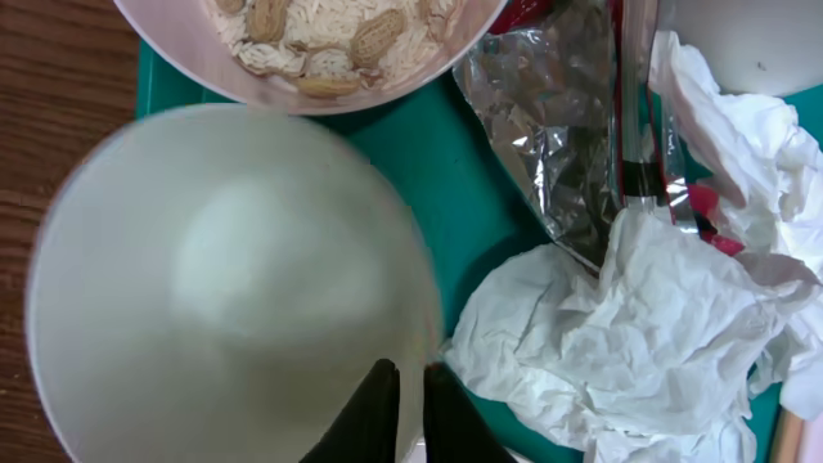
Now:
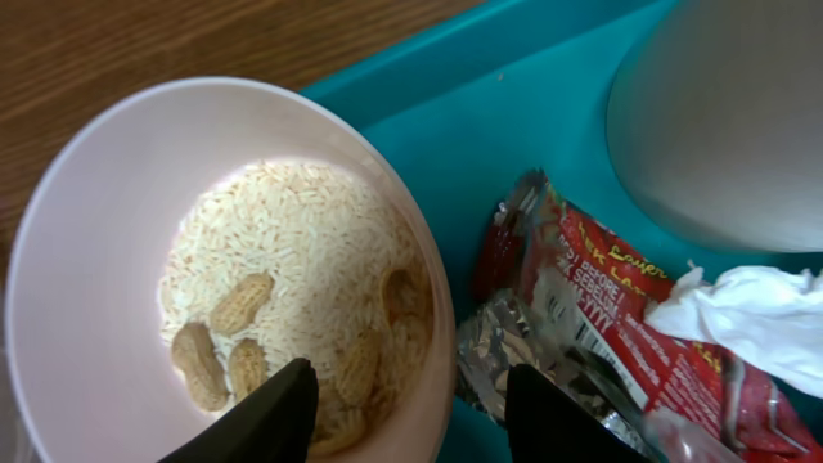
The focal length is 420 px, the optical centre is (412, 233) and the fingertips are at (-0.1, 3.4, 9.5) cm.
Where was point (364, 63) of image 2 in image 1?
out of view
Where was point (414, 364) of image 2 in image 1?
[421, 59]
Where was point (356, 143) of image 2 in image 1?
out of view
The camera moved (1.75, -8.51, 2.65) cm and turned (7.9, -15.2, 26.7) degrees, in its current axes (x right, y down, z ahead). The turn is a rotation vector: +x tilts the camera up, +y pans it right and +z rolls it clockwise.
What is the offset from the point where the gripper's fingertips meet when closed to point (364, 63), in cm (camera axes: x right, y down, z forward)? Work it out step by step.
Match in image 1: out of view, so can't triangulate
Estimated depth ~ 12.1 cm
Right of the camera = (x - centre x) * depth / focal length = (364 - 412) * 12.1 / 420 = -1.4 cm
Down from the camera = (y - centre y) * depth / focal length = (63 - 233) * 12.1 / 420 = -4.9 cm
Offset = (right, down, depth) - fingertips = (-1.4, -4.9, 12.1) - (-0.1, 3.4, 9.5) = (-1.3, -8.3, 2.6) cm
Is that point where the fingertips would close? no
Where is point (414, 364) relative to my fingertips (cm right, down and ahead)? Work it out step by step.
Match in image 1: (421, 59)
Lens distortion: small
Corrected for the turn = (421, 59) rotated by (-7.9, 15.2, -26.7) degrees = (463, 108)
Parallax in y = 108 - 364 = -256 px
Pixels from centre = 108 - 233 = -125 px
Depth = (focal length * move down - pixels from centre * move ahead) / parallax = (420 * (-8.51) - (-125) * 2.65) / (-256) = (-3574.2 - (-331.25)) / (-256) = -3242.95 / (-256) = 12.7 cm
Right of the camera = (x - centre x) * depth / focal length = (414 - 412) * 12.7 / 420 = 0.1 cm
Down from the camera = (y - centre y) * depth / focal length = (364 - 233) * 12.7 / 420 = 4.0 cm
Offset = (right, down, depth) - fingertips = (0.1, 4.0, 12.7) - (-0.1, 3.4, 9.5) = (0.2, 0.6, 3.2) cm
Is that point where the fingertips would close? no
